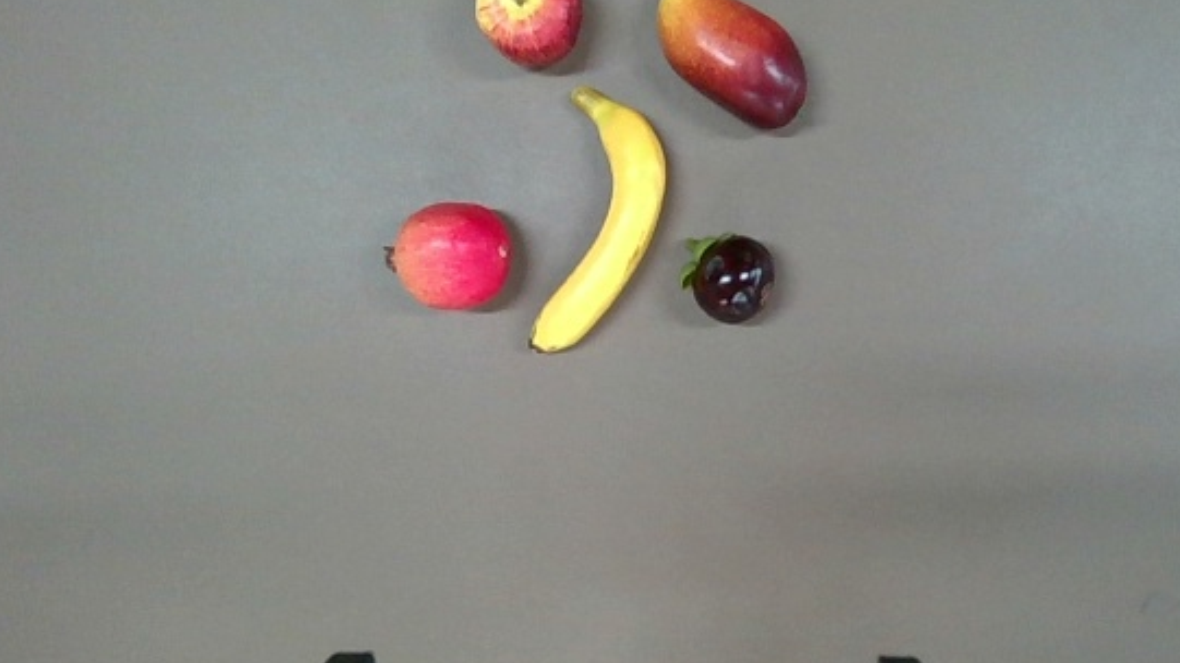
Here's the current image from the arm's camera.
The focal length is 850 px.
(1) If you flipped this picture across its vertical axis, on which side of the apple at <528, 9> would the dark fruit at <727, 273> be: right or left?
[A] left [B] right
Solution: [A]
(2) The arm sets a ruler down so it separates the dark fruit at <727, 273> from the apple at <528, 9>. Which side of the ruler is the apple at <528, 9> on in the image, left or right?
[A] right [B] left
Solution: [B]
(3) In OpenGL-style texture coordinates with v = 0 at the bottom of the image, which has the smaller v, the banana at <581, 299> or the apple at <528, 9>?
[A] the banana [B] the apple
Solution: [A]
